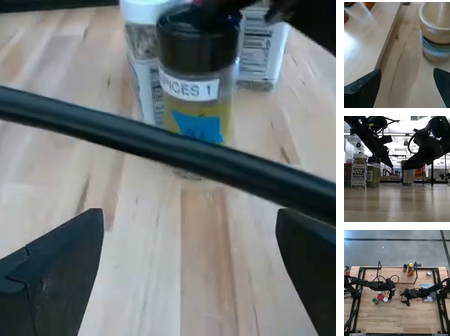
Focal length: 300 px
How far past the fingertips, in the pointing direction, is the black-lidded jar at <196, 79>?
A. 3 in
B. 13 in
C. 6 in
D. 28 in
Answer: A. 3 in
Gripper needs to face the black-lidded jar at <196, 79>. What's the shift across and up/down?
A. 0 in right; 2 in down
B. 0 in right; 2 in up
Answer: B. 0 in right; 2 in up
